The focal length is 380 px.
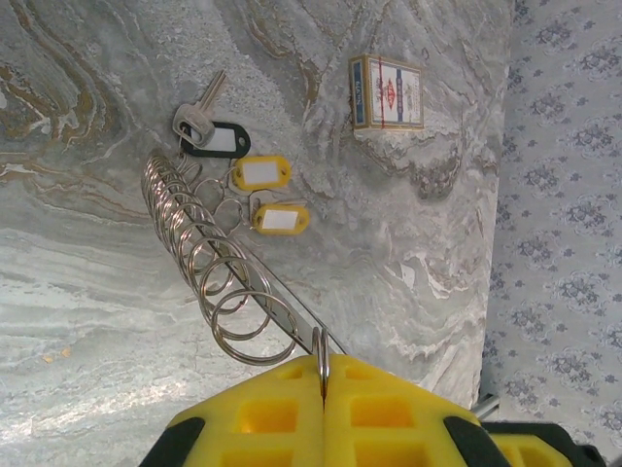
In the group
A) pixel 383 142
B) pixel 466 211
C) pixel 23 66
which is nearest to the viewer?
pixel 23 66

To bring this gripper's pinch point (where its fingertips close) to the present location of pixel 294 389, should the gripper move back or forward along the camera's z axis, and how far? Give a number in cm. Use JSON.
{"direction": "back", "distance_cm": 2.0}

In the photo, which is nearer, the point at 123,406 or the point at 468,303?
the point at 123,406

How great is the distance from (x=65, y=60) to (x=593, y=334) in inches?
26.23

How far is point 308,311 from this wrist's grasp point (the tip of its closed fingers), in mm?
211

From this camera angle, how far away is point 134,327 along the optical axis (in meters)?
0.212

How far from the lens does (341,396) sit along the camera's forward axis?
7.0 cm

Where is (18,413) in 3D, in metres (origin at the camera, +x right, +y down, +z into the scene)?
(-0.139, 0.084, 0.177)

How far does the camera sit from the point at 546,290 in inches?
22.91

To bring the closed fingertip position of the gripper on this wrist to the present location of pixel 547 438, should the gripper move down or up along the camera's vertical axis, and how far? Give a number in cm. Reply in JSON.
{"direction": "down", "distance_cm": 4.3}

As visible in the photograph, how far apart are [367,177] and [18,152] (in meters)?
0.253

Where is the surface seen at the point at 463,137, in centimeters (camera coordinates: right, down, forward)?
(18.3, -12.0, 47.1)

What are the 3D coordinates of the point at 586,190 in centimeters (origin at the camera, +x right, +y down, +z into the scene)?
(40.0, -6.5, 55.7)

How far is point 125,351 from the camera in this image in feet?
0.686

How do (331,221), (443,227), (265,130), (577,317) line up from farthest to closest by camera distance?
(577,317), (443,227), (331,221), (265,130)

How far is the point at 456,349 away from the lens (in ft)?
1.645

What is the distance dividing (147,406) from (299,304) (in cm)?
12.3

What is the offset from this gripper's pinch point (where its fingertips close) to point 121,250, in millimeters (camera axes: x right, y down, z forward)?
(-106, -26, 111)

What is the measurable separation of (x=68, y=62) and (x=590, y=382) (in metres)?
0.689

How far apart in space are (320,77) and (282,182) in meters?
0.093

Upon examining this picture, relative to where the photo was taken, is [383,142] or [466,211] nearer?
[383,142]

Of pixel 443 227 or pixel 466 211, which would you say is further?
pixel 466 211

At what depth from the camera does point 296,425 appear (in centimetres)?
6.2

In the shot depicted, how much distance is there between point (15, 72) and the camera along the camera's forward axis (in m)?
0.167

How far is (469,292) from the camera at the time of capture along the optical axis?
1.701ft

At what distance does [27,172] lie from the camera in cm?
17.3

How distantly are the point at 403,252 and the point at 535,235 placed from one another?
0.328 m
